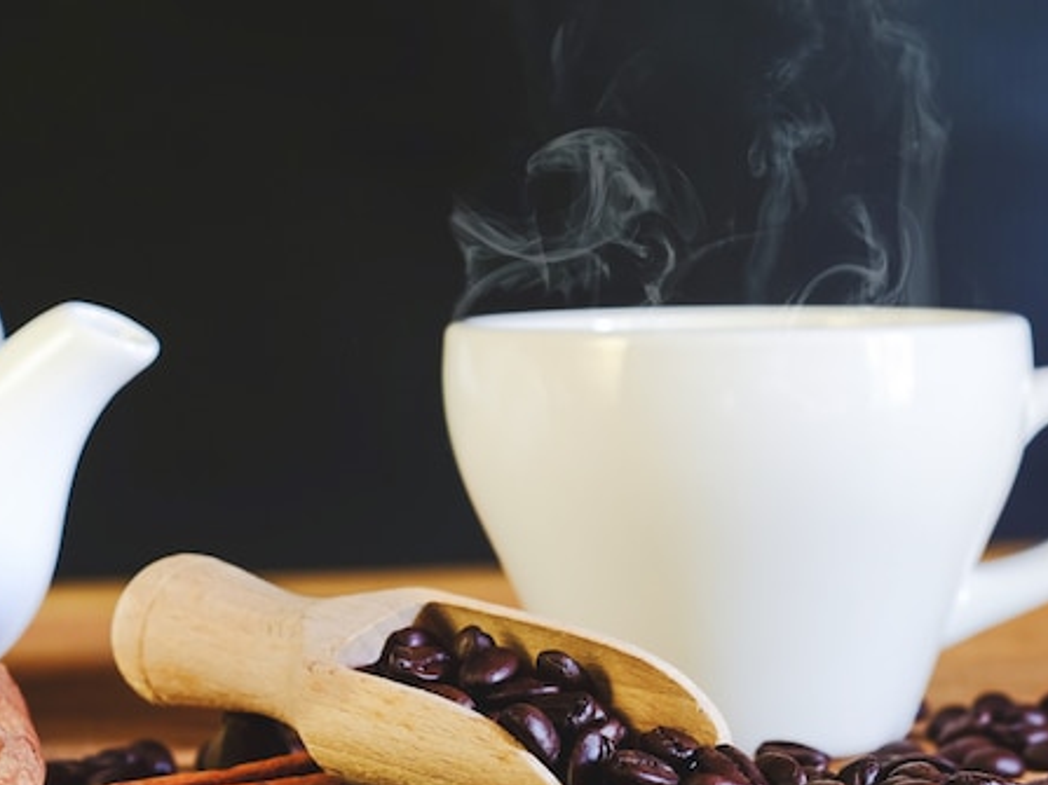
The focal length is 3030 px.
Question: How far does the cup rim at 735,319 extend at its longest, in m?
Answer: Best guess, 0.086 m.

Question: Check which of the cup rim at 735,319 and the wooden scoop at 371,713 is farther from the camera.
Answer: It's the cup rim.

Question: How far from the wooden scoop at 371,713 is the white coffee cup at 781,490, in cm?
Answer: Straight line: 6.6 cm.

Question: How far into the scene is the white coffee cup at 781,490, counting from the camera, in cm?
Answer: 40.5 cm, roughly.

